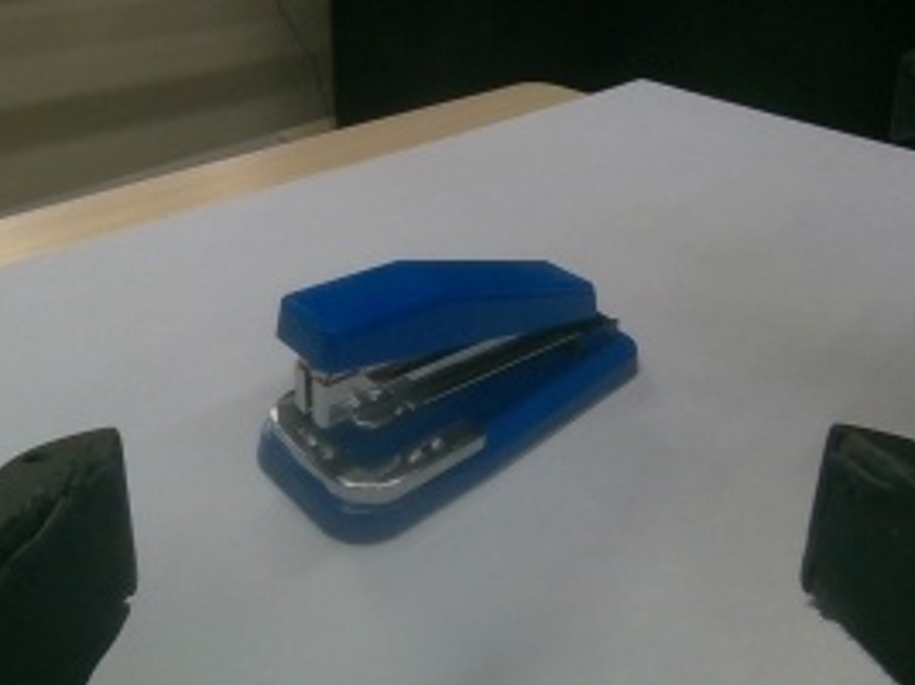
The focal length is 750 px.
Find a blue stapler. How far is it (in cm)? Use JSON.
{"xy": [457, 351], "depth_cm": 21.9}
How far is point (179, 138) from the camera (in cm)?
151.2
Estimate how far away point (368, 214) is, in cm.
36.6
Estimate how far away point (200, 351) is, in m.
0.273
